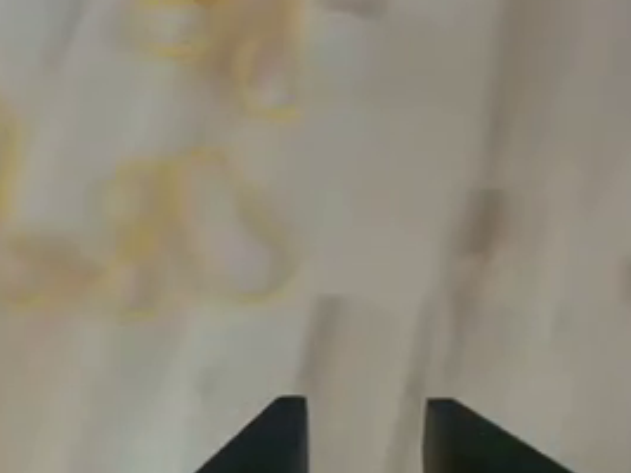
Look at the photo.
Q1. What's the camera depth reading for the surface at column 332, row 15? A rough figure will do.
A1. It's 35 cm away.

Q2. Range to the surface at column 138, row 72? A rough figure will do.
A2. Roughly 34 cm.

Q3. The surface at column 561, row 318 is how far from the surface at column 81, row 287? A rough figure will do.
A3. Roughly 19 cm.

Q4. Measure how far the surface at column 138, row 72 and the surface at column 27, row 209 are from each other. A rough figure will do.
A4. I get 8 cm.

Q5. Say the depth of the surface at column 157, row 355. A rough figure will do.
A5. I'd say 29 cm.

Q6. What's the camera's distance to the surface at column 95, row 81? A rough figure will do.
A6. Somewhere near 33 cm.

